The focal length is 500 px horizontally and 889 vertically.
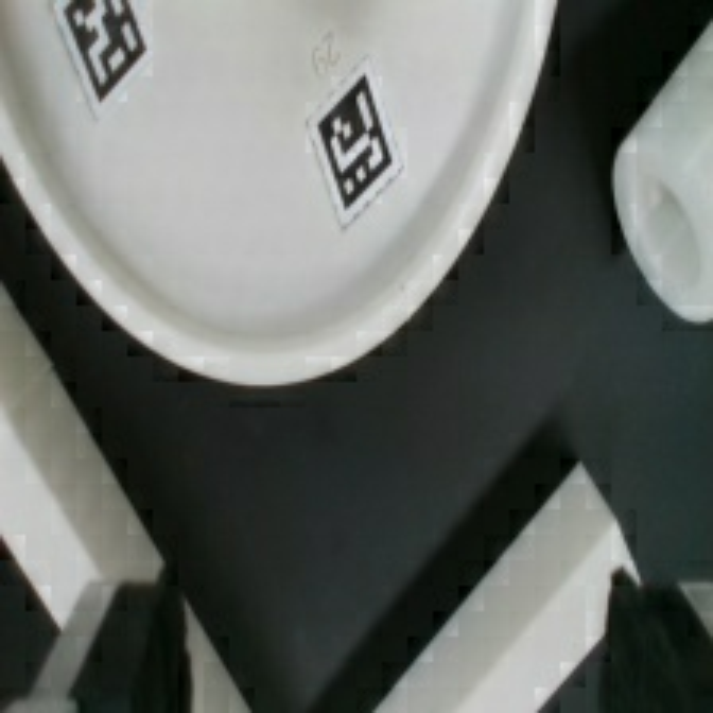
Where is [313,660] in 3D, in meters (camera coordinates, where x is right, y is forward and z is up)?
(-0.021, 0.218, -0.075)

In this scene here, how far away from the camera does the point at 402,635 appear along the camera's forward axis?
0.714ft

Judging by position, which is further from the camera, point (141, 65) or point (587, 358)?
point (587, 358)

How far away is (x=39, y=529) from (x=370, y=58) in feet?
0.477

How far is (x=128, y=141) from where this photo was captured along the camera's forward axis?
177 mm

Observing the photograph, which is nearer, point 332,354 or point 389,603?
point 332,354

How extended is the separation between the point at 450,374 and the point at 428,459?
0.073 feet

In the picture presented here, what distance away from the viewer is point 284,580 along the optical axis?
0.211 metres

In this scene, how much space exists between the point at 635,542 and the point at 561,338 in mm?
64

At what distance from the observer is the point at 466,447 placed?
20.5 centimetres

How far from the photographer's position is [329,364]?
174 mm

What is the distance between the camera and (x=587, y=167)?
0.188 meters

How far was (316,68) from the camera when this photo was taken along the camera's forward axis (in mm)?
175

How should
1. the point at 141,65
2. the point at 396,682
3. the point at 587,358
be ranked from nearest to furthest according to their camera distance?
the point at 141,65
the point at 587,358
the point at 396,682

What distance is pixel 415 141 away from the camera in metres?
0.181

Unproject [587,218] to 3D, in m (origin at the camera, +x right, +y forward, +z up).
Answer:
(0.086, 0.192, 0.028)

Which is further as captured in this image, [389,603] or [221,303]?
[389,603]

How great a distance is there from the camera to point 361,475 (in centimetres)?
20.4

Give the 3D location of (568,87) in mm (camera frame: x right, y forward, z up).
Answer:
(75, 183, 54)

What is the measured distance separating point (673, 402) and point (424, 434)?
102 mm

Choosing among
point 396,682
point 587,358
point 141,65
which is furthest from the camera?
point 396,682

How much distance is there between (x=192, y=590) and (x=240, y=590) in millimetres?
20

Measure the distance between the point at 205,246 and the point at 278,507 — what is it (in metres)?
0.066
